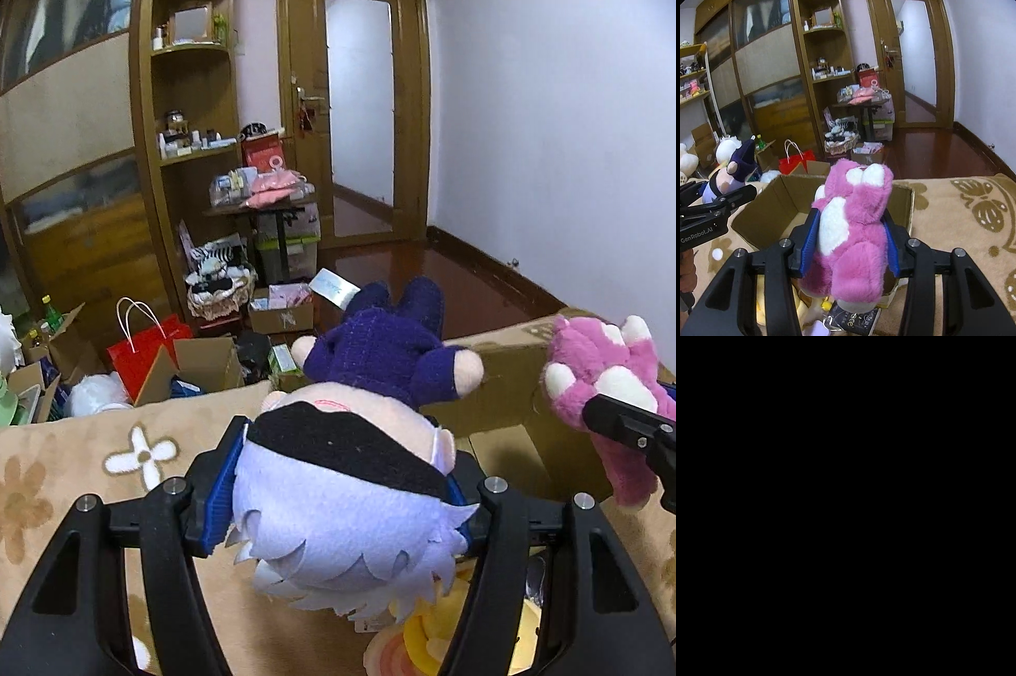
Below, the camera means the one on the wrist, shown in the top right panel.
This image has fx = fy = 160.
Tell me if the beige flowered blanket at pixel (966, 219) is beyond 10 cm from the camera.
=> Yes
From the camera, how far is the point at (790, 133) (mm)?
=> 1432 mm
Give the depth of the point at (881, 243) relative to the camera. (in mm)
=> 82 mm
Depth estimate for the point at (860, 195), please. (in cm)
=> 9.8 cm
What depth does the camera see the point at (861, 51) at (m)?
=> 1.366 m
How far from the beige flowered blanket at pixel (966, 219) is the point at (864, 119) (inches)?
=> 53.5 in
